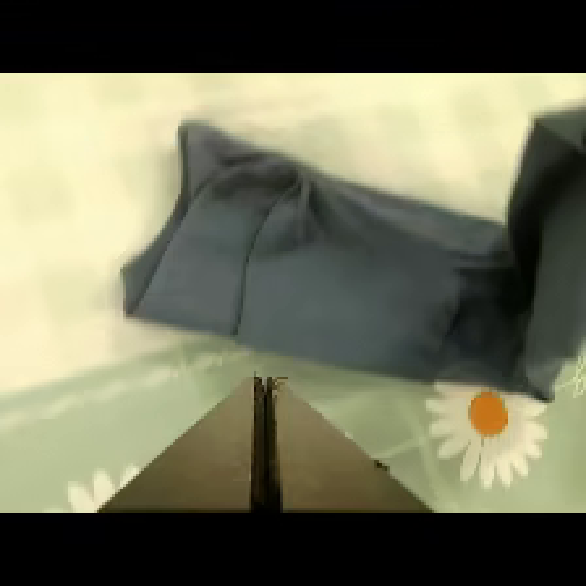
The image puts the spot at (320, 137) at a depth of 53.6 cm.
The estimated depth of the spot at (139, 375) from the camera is 45.5 cm.
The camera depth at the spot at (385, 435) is 50.6 cm.
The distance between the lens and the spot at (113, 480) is 43.6 cm.
